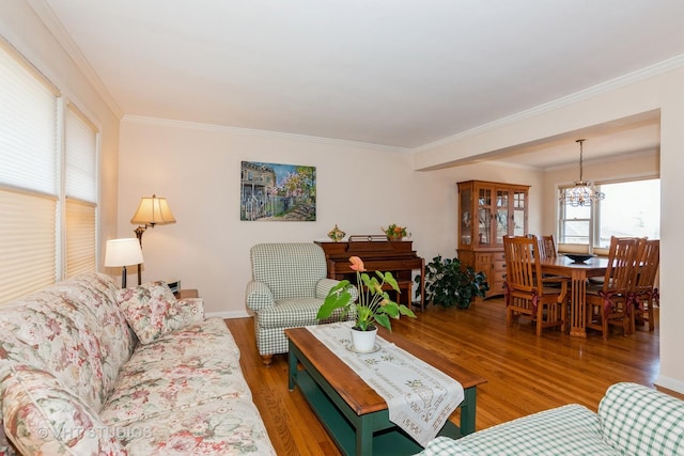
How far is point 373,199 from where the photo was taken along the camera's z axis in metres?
5.10

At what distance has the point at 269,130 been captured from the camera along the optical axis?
4.36 m

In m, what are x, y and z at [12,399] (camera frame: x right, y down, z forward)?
(-0.73, 0.38, 0.77)

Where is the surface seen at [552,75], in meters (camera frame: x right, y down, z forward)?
(1.65, -1.20, 2.74)

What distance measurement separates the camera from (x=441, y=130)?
4316 millimetres

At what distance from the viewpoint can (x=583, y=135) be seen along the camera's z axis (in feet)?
10.9

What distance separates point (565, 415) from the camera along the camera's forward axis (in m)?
1.12

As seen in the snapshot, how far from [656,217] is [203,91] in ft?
20.9

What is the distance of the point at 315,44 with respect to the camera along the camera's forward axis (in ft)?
7.63

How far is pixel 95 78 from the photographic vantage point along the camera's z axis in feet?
9.32

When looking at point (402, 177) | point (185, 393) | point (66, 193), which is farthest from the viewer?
point (402, 177)

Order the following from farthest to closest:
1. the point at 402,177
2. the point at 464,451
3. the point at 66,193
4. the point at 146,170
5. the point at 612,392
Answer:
the point at 402,177 → the point at 146,170 → the point at 66,193 → the point at 612,392 → the point at 464,451

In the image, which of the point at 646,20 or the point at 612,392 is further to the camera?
the point at 646,20

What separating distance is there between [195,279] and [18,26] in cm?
289

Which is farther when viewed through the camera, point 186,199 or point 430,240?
point 430,240

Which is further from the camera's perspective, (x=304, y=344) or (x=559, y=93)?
(x=559, y=93)

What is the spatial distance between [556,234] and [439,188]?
2.67 meters

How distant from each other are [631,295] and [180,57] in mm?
4820

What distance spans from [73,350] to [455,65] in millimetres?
2824

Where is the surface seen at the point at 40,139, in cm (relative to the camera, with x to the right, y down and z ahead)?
(-173, -51, 200)

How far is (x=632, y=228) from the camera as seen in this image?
216 inches

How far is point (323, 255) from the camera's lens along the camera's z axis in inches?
147

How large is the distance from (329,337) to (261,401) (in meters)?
0.62
